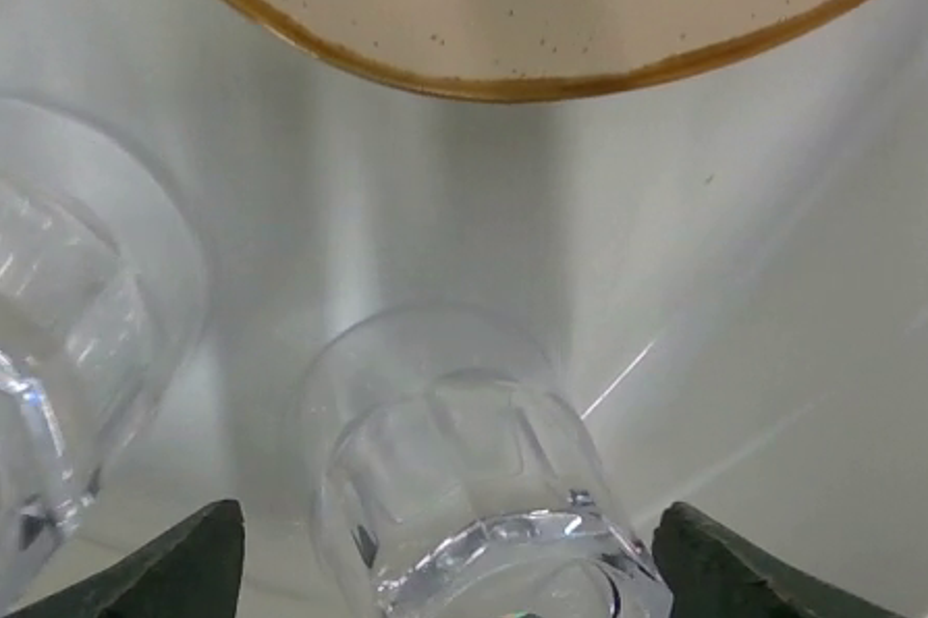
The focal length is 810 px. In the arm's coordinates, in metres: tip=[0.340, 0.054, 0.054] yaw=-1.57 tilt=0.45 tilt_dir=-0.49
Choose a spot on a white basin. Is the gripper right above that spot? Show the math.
White basin: at (819, 272)
Where the gripper would land: (445, 523)
Gap right in the image ≈ 0.087 m
Gap up in the image ≈ 0.034 m
Image right, in the arm's axes = (cos(yaw), sin(yaw)) = (cos(-1.57), sin(-1.57)) = (0.001, -1.000)
Image up, in the arm's axes = (-sin(yaw), cos(yaw)) = (1.000, 0.001)
Move = gap right * image right + gap up * image up = 0.087 * (0.001, -1.000) + 0.034 * (1.000, 0.001) = (0.034, -0.087) m
Target = tip + move = (0.340, 0.054) + (0.034, -0.087) = (0.374, -0.033) m
Length of the move = sqrt(0.034^2 + (-0.087)^2) = 0.093 m
Lined up (within 0.02 m)? 0.093 >= 0.02, so no
